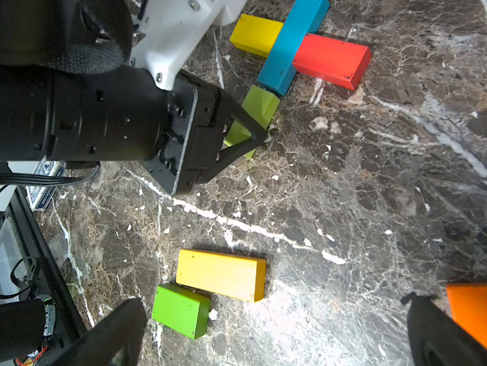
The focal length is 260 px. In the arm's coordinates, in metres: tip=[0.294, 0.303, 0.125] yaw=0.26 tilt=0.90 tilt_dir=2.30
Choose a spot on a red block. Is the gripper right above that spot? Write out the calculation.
Red block: pixel (332, 60)
Going straight down, the gripper lands at: (348, 282)
Error right in the image ≈ 0.005 m, ignoring height (the point only appears left of the landing spot because of the viewpoint)
Error up in the image ≈ 0.159 m
Image right, in the arm's axes = (cos(yaw), sin(yaw)) = (cos(0.26), sin(0.26)) = (0.966, 0.257)
Image up, in the arm's axes = (-sin(yaw), cos(yaw)) = (-0.257, 0.966)
Move = error right × image right + error up × image up = 0.005 × (0.966, 0.257) + 0.159 × (-0.257, 0.966) = (-0.036, 0.155) m
New position = tip + move = (0.294, 0.303) + (-0.036, 0.155) = (0.258, 0.458) m
Distance to move = √((-0.036)² + 0.155²) = 0.159 m
Lined up (within 0.02 m)? 0.159 ≥ 0.02, so no
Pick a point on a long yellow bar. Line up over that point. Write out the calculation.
Long yellow bar: pixel (224, 274)
Going straight down, the gripper lands at: (348, 282)
Error right in the image ≈ -0.102 m
Error up in the image ≈ 0.001 m
Image right, in the arm's axes = (cos(yaw), sin(yaw)) = (cos(0.26), sin(0.26)) = (0.966, 0.257)
Image up, in the arm's axes = (-sin(yaw), cos(yaw)) = (-0.257, 0.966)
Move = error right × image right + error up × image up = -0.102 × (0.966, 0.257) + 0.001 × (-0.257, 0.966) = (-0.099, -0.025) m
New position = tip + move = (0.294, 0.303) + (-0.099, -0.025) = (0.195, 0.278) m
Distance to move = √((-0.099)² + (-0.025)²) = 0.102 m
Lined up before the move (within 0.02 m)? 0.102 ≥ 0.02, so no
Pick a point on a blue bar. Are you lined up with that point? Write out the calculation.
Blue bar: pixel (309, 10)
Going straight down, the gripper lands at: (348, 282)
Error right in the image ≈ -0.011 m
Error up in the image ≈ 0.214 m
Image right, in the arm's axes = (cos(yaw), sin(yaw)) = (cos(0.26), sin(0.26)) = (0.966, 0.257)
Image up, in the arm's axes = (-sin(yaw), cos(yaw)) = (-0.257, 0.966)
Move = error right × image right + error up × image up = -0.011 × (0.966, 0.257) + 0.214 × (-0.257, 0.966) = (-0.066, 0.204) m
New position = tip + move = (0.294, 0.303) + (-0.066, 0.204) = (0.228, 0.507) m
Distance to move = √((-0.066)² + 0.204²) = 0.214 m
Lined up (within 0.02 m)? 0.214 ≥ 0.02, so no
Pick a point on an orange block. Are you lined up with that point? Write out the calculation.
Orange block: pixel (482, 306)
Going straight down, the gripper lands at: (348, 282)
Error right in the image ≈ 0.074 m
Error up in the image ≈ -0.006 m
Image right, in the arm's axes = (cos(yaw), sin(yaw)) = (cos(0.26), sin(0.26)) = (0.966, 0.257)
Image up, in the arm's axes = (-sin(yaw), cos(yaw)) = (-0.257, 0.966)
Move = error right × image right + error up × image up = 0.074 × (0.966, 0.257) + (-0.006) × (-0.257, 0.966) = (0.073, 0.013) m
New position = tip + move = (0.294, 0.303) + (0.073, 0.013) = (0.367, 0.316) m
Distance to move = √(0.073² + 0.013²) = 0.074 m
Lined up (within 0.02 m)? 0.074 ≥ 0.02, so no
